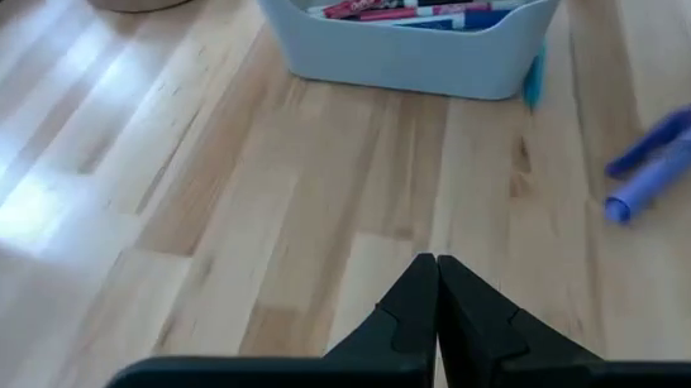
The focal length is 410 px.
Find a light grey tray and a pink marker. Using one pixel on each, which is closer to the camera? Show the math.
Light grey tray: at (458, 63), depth ≈ 26.6 cm
Pink marker: at (357, 4), depth ≈ 32.0 cm
Compare the depths: 26.6 < 32.0
Closer to the camera: light grey tray
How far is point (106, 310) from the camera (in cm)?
22.0
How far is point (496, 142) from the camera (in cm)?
27.6
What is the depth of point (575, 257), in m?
0.23
